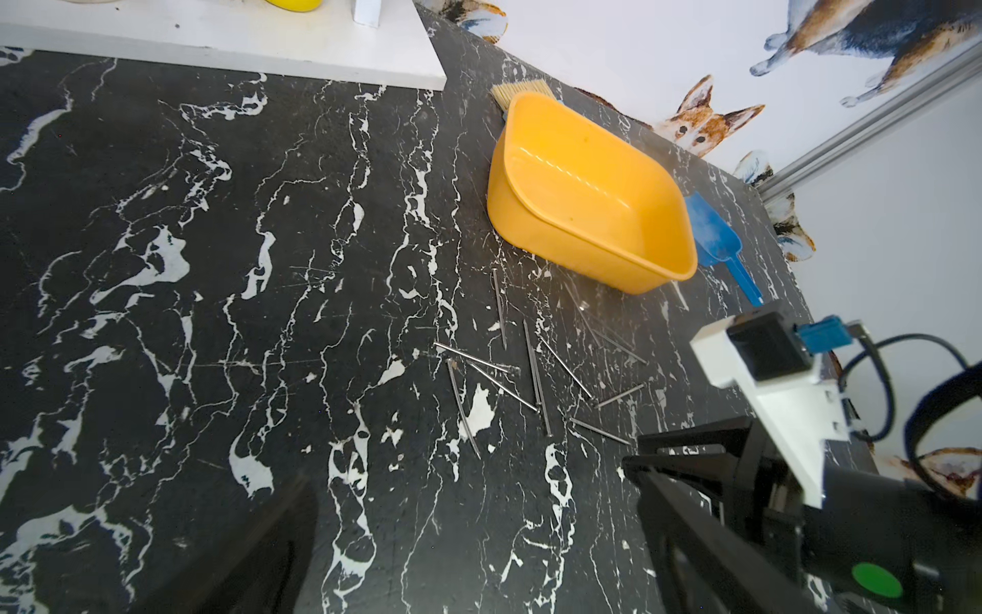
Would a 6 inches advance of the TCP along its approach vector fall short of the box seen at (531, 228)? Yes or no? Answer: yes
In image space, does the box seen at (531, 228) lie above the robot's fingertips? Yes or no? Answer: yes
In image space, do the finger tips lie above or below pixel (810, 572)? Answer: above
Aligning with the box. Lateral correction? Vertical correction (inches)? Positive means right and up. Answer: (1.8, 0.0)
